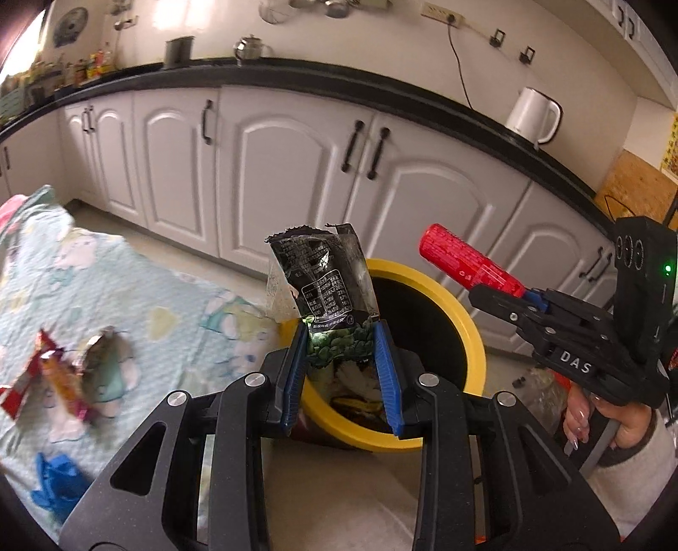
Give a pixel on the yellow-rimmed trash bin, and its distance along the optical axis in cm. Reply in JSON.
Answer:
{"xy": [441, 297], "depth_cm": 37.4}

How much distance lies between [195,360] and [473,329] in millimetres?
345

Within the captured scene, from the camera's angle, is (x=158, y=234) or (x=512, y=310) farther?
(x=158, y=234)

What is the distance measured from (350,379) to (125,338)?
0.375 metres

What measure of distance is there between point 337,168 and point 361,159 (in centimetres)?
6.2

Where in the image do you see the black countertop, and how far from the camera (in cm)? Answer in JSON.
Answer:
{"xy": [382, 93], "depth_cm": 42.9}

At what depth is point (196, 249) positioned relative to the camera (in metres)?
0.923

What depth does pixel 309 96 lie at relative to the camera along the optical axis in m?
0.478

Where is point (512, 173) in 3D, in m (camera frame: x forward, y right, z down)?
(0.467, 0.396, -0.218)

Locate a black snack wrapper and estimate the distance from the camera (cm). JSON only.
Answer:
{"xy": [322, 276], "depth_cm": 12.1}

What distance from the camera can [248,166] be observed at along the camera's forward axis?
62.1cm

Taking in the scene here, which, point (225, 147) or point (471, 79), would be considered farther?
point (471, 79)

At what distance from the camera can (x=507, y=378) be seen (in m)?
0.853

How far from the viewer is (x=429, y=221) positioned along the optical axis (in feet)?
1.991

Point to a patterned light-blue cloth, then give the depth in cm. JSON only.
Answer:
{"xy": [127, 297], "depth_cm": 19.3}

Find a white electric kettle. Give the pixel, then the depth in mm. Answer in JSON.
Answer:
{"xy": [532, 115], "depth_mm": 607}

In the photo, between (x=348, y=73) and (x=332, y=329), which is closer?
(x=332, y=329)

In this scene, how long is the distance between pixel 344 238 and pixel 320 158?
0.507 meters

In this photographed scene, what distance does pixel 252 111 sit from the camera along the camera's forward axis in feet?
1.706

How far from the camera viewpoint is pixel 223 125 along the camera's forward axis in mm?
553

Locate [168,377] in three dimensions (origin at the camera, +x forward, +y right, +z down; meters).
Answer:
(0.158, -0.132, 0.083)

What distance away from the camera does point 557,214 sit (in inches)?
18.98
